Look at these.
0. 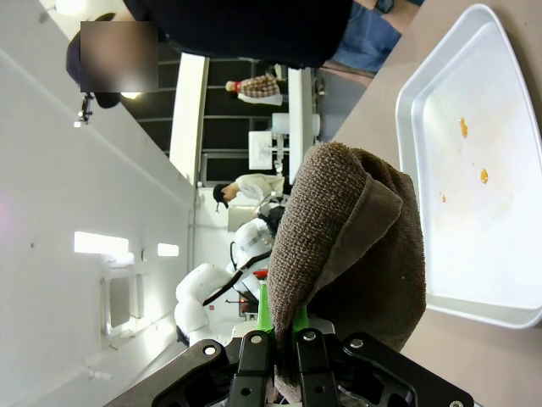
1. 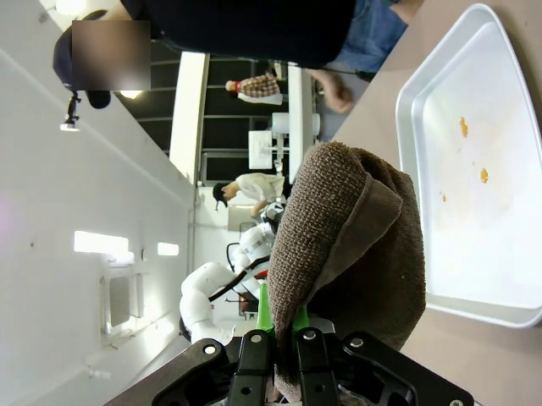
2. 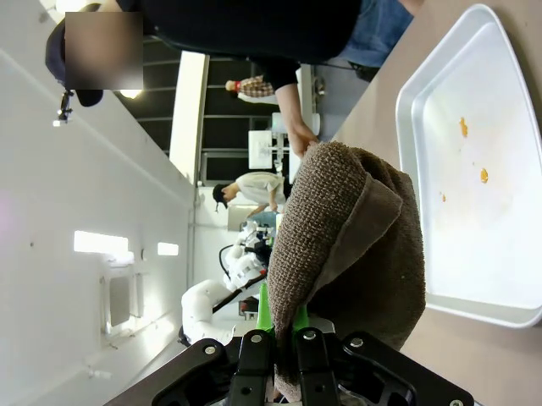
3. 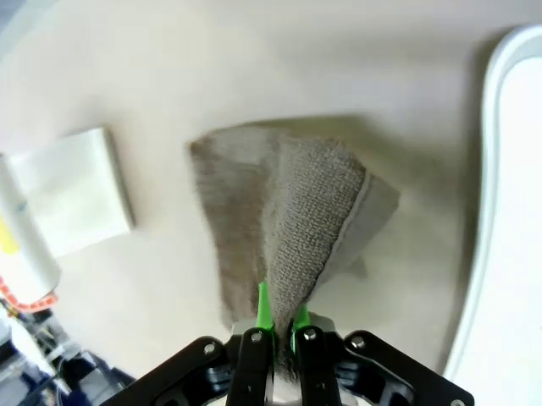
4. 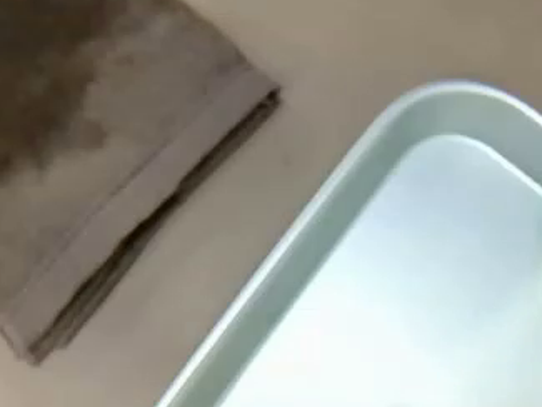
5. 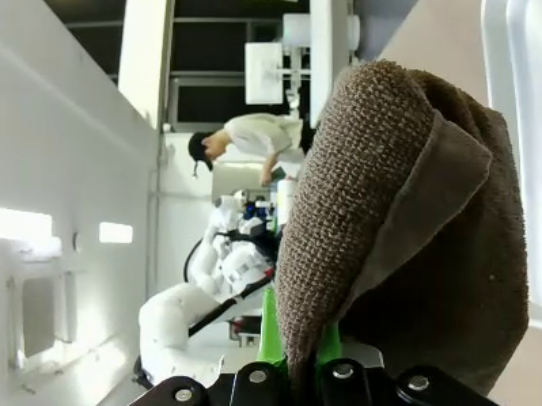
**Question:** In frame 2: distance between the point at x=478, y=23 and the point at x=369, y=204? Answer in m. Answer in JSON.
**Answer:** {"estimate_m": 0.35}

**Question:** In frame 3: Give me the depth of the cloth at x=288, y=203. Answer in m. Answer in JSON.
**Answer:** {"estimate_m": 0.12}

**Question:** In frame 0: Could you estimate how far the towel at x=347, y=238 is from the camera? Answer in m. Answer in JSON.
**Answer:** {"estimate_m": 0.11}

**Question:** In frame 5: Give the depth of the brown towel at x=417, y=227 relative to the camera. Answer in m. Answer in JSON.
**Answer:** {"estimate_m": 0.12}

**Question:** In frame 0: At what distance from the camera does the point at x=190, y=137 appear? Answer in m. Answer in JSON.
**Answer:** {"estimate_m": 5.55}

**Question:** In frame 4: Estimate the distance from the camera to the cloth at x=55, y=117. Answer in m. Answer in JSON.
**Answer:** {"estimate_m": 0.27}

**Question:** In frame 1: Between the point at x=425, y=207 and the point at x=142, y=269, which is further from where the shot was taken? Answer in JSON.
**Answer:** {"estimate": "point at x=142, y=269"}

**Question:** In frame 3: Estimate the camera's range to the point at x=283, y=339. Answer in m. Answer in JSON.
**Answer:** {"estimate_m": 0.11}

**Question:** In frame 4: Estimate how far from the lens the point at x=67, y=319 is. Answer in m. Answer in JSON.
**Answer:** {"estimate_m": 0.25}

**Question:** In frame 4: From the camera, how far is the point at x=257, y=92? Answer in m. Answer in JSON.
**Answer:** {"estimate_m": 0.27}

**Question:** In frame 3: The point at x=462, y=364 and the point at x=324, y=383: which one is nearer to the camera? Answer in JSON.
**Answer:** {"estimate": "point at x=324, y=383"}

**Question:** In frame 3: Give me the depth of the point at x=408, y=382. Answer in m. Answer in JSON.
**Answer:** {"estimate_m": 0.08}

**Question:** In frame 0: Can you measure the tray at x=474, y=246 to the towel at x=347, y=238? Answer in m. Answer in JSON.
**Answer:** {"estimate_m": 0.31}

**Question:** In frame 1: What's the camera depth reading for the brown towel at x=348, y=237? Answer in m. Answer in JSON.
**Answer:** {"estimate_m": 0.11}

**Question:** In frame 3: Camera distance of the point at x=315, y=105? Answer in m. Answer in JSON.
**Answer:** {"estimate_m": 0.18}

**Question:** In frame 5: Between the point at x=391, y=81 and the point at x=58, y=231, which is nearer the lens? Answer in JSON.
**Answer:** {"estimate": "point at x=391, y=81"}

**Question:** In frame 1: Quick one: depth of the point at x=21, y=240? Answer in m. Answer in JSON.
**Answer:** {"estimate_m": 1.51}

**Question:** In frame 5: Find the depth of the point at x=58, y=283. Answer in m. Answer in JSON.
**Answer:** {"estimate_m": 3.25}

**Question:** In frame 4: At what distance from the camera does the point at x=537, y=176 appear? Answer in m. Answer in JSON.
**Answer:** {"estimate_m": 0.26}

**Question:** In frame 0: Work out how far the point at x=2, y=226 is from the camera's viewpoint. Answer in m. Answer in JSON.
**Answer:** {"estimate_m": 1.34}

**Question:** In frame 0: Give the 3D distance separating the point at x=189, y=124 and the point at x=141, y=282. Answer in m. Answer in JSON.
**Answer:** {"estimate_m": 3.29}

